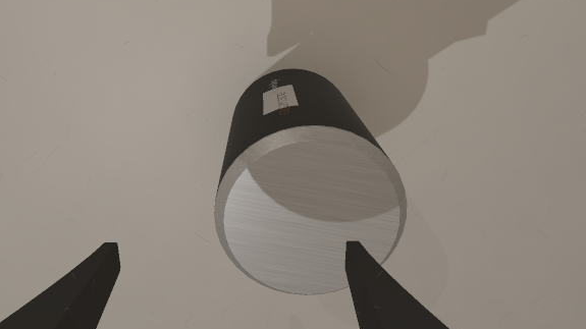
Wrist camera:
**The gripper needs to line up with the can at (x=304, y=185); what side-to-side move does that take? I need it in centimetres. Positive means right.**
2.4

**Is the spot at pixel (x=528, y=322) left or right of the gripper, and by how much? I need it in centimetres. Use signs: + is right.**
20.9

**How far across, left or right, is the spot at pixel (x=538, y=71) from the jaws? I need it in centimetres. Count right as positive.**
17.8

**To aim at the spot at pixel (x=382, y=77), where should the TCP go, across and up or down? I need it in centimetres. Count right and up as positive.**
8.3, 2.4

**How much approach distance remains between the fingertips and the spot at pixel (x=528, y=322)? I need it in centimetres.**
14.1

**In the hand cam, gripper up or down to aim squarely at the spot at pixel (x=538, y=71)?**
up

